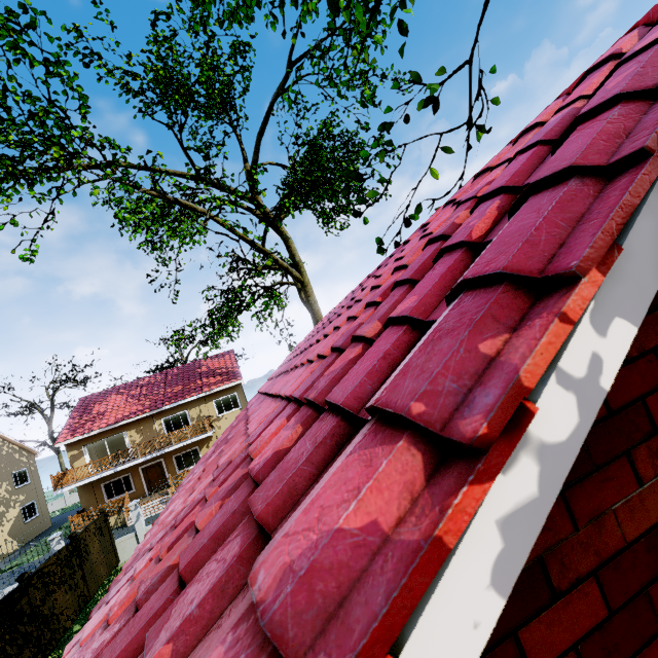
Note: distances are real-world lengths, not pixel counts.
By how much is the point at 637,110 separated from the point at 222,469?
3560mm

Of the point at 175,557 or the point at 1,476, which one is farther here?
the point at 1,476

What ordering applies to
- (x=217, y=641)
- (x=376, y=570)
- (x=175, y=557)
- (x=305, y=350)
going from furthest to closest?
(x=305, y=350) → (x=175, y=557) → (x=217, y=641) → (x=376, y=570)

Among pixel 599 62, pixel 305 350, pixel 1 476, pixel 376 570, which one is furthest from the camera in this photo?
pixel 1 476

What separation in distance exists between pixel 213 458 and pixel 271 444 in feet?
13.9

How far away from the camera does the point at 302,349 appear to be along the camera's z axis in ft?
20.2

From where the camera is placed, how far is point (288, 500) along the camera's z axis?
114cm

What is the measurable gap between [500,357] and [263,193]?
14.4 meters

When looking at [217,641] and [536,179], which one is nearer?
[217,641]

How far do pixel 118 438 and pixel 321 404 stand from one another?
35.8 meters

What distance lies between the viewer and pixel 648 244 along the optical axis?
33.4 inches

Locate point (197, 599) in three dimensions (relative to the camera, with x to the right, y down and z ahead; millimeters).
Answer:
(-428, 885, 1075)

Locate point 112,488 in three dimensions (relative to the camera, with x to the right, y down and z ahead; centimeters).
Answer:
(-1597, 1180, 2428)

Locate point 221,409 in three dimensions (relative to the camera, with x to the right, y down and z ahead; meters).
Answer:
(-8.83, 6.63, 27.03)

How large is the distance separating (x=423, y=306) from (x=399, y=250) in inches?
140

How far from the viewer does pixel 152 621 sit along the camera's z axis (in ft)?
4.78

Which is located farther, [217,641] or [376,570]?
[217,641]

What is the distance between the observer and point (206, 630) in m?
1.01

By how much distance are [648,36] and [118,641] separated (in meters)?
3.57

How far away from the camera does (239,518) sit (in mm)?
1591

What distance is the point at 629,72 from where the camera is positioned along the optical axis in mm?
1254

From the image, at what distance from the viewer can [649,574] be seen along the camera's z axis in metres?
1.02

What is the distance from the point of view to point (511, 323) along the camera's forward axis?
2.67 ft
